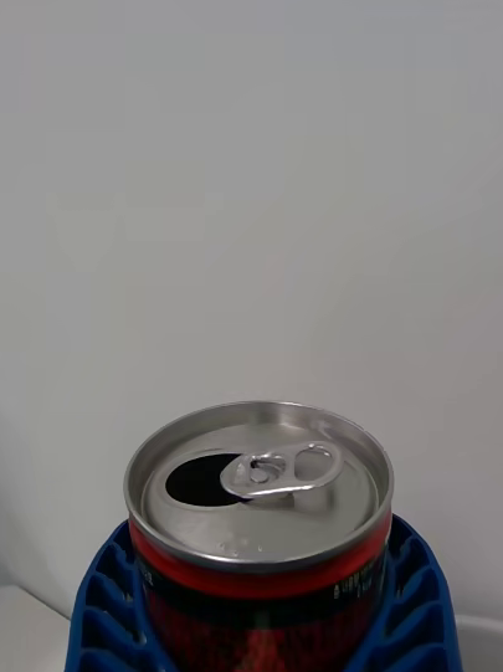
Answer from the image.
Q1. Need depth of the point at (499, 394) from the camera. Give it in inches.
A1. 7.3 inches

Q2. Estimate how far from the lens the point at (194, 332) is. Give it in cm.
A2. 28.2 centimetres

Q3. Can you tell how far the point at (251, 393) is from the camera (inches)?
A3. 10.5 inches

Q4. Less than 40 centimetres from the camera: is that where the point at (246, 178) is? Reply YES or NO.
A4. YES

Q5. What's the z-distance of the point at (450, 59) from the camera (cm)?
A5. 16.7 centimetres

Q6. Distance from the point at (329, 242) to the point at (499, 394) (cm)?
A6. 9.3 centimetres

